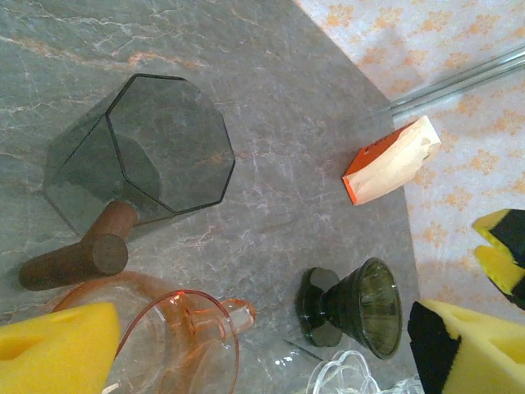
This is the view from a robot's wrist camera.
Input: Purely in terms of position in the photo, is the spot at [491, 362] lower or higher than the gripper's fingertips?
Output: Lower
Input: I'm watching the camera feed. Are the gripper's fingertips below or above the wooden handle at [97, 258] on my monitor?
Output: Below
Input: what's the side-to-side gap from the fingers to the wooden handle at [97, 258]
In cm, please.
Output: Left 7.1 centimetres
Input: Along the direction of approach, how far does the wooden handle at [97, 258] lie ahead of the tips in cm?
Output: 4.2 centimetres
